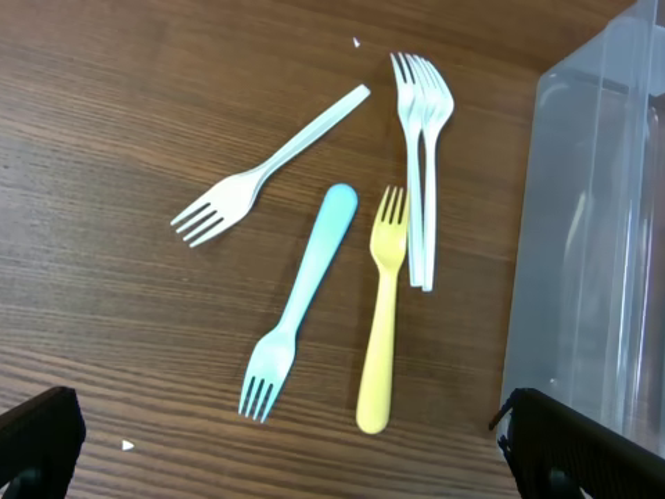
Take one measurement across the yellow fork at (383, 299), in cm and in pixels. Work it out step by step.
True span ≈ 16.3 cm
Edges: (372, 434), (393, 187)
Span in pixels = √((393 - 372)² + (434 - 187)²) = 248 px
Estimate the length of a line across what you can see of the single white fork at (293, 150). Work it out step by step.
True span ≈ 16.2 cm
Edges: (183, 236), (369, 92)
Span in pixels = √((369 - 183)² + (236 - 92)²) = 235 px
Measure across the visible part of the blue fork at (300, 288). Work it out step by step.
True span ≈ 16.1 cm
Edges: (248, 416), (344, 183)
Span in pixels = √((344 - 248)² + (416 - 183)²) = 252 px
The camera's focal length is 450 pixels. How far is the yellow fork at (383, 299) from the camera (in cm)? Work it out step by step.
Distance from the camera = focal length · true span / span in pixels = 450 · 16.3 / 248 = 29.6 cm
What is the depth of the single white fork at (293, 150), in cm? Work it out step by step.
Distance from the camera = focal length · true span / span in pixels = 450 · 16.2 / 235 = 31.0 cm
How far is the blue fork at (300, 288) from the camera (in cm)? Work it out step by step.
Distance from the camera = focal length · true span / span in pixels = 450 · 16.1 / 252 = 28.8 cm
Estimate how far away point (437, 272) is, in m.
0.312
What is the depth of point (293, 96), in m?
0.305
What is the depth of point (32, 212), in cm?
26.3
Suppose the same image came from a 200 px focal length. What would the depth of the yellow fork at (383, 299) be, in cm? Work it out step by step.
Distance from the camera = focal length · true span / span in pixels = 200 · 16.3 / 248 = 13.1 cm
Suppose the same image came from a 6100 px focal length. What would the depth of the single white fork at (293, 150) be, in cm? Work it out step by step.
Distance from the camera = focal length · true span / span in pixels = 6100 · 16.2 / 235 = 420.5 cm
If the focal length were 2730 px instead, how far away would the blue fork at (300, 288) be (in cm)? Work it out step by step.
Distance from the camera = focal length · true span / span in pixels = 2730 · 16.1 / 252 = 174.4 cm
